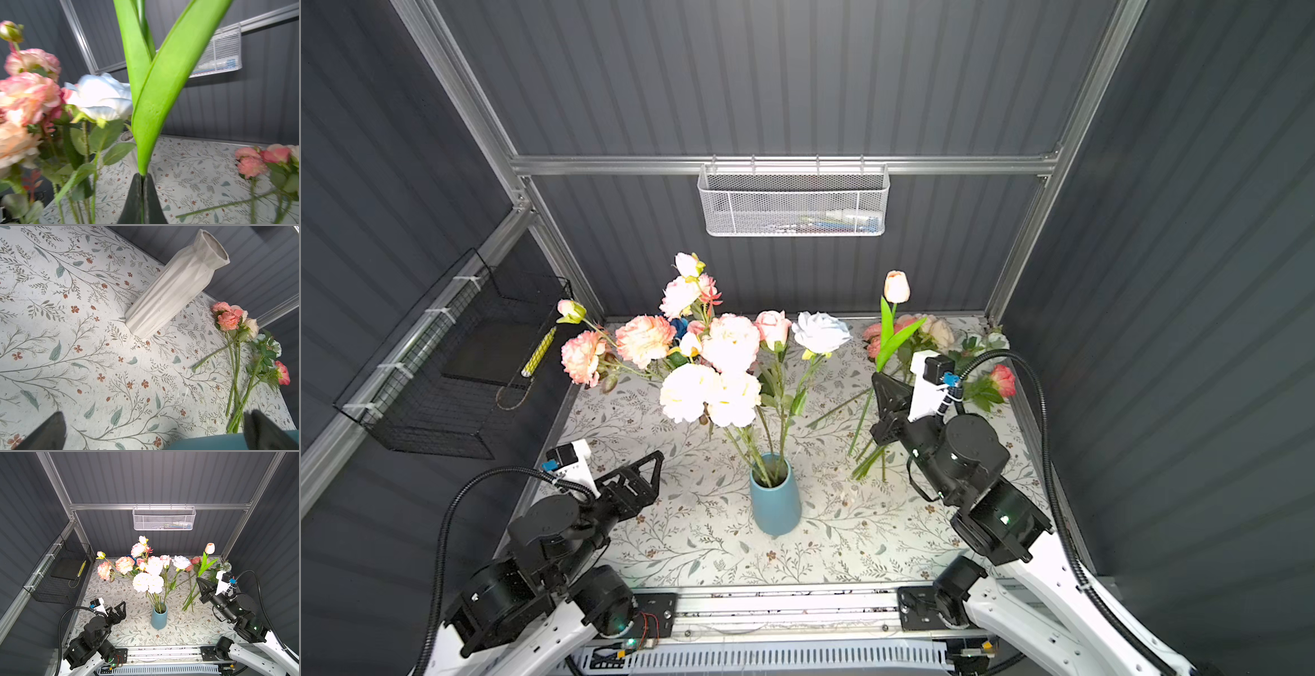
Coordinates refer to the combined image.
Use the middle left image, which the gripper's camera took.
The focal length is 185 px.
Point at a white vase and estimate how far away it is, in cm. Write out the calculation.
Position in the image: (173, 290)
Opposite edges: (130, 331), (219, 242)
Size in the image = sqrt((219 - 130)^2 + (331 - 242)^2) = 126 px
Real size ≈ 24.6 cm
Distance from the camera = focal length * real size / size in the image = 185 * 24.6 / 126 = 36.1 cm
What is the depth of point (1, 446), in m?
0.21
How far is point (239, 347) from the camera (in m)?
0.70
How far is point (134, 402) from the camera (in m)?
0.34
